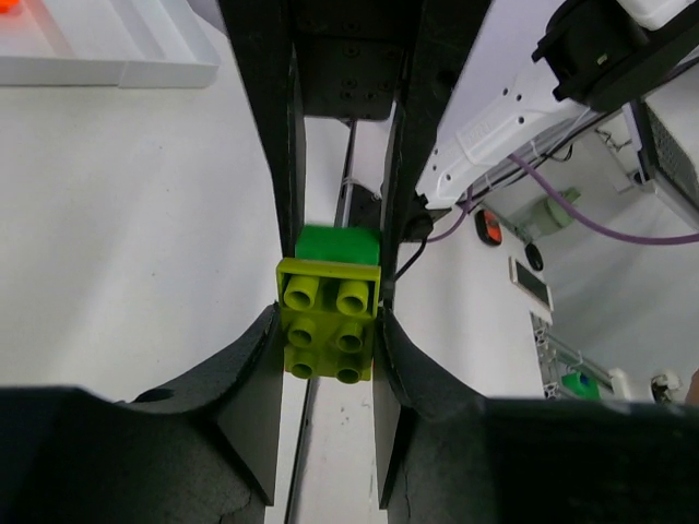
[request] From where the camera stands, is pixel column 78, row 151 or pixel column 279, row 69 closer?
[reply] Pixel column 279, row 69.
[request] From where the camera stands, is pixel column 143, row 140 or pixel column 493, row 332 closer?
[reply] Pixel column 143, row 140.
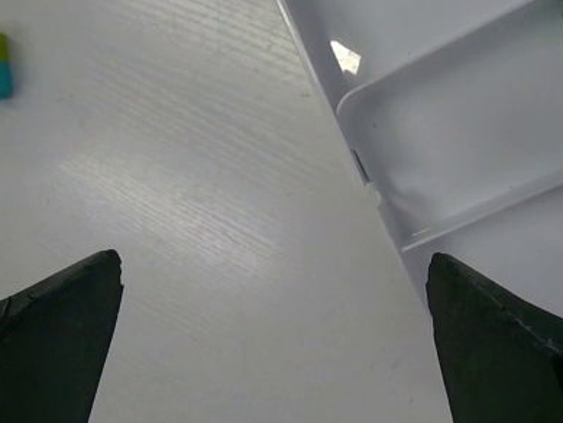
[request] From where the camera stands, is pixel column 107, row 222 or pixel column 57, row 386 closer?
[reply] Pixel column 57, row 386.
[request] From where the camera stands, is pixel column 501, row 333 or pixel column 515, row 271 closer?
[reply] Pixel column 501, row 333.
